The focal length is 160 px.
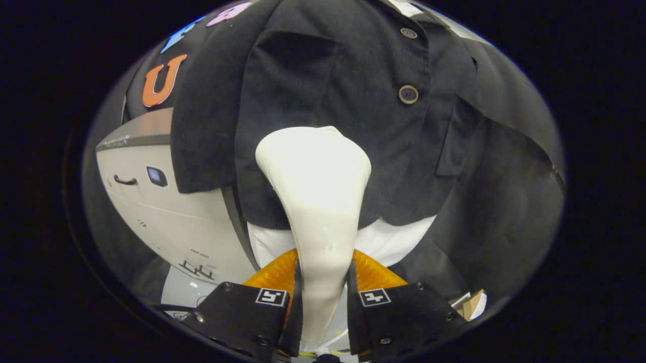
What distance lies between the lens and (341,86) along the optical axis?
124 millimetres

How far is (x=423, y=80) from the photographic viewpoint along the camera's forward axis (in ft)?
0.39

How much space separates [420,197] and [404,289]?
18.9cm

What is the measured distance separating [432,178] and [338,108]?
17.8 centimetres

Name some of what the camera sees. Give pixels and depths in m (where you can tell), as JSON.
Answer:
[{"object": "dark jacket", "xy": [323, 85], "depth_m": 0.123}, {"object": "white shirt hem", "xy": [388, 242]}]

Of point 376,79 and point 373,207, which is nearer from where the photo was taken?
point 376,79

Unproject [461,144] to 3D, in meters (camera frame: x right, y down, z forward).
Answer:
(0.213, -0.071, 0.185)

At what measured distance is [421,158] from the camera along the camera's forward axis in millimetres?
187

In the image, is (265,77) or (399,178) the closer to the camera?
(265,77)

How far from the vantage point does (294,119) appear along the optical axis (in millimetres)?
136

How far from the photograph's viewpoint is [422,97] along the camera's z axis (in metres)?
0.13

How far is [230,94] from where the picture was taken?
0.12 meters

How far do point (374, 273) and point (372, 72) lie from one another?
193 millimetres

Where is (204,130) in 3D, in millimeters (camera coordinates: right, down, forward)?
(-129, -64, 123)

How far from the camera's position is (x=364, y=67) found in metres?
0.11

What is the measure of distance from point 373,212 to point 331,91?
0.17 meters

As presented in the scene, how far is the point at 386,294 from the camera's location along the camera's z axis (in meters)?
0.06

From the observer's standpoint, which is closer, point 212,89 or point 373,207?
point 212,89
